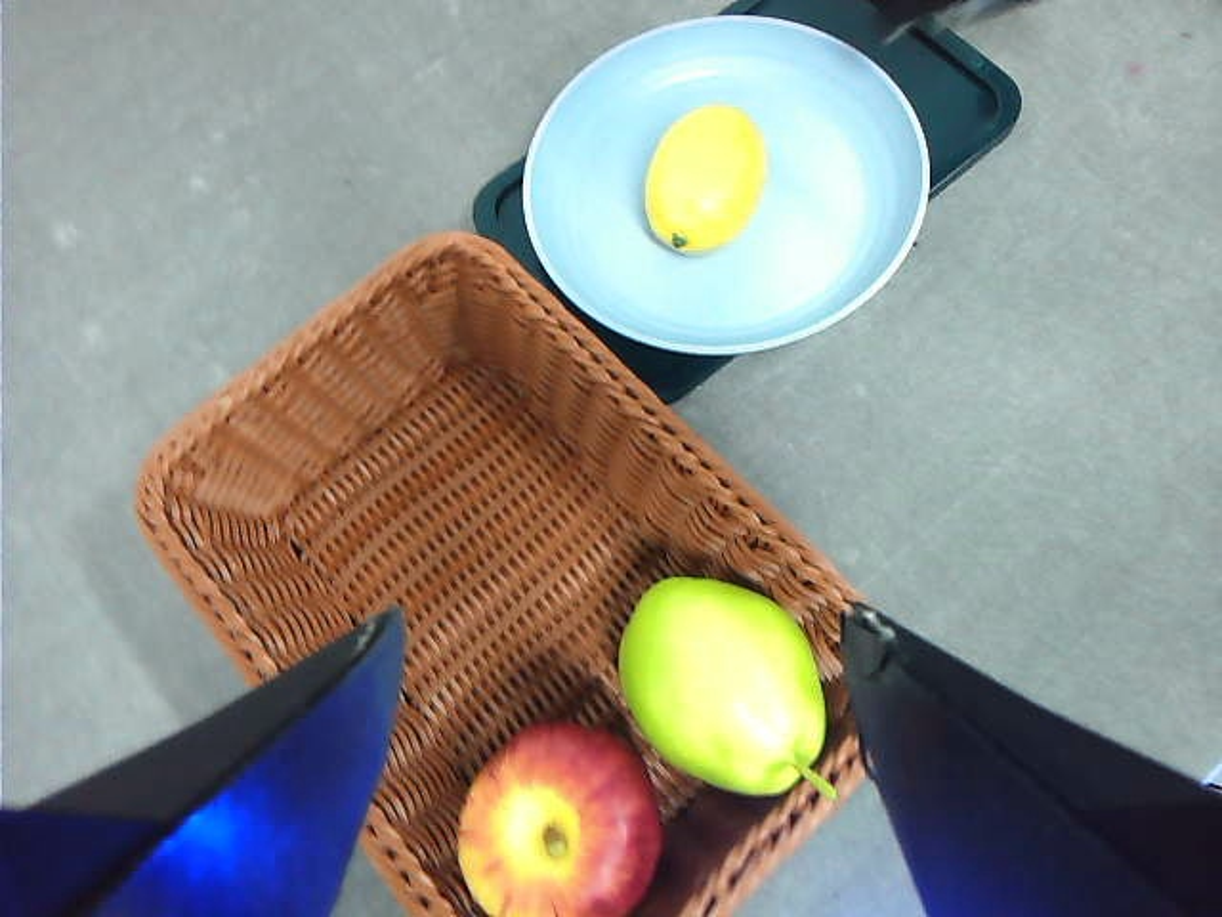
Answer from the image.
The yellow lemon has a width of 0.06 m.
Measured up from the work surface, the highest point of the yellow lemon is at 0.04 m.
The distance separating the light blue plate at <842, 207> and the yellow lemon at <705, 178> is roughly 0.08 m.
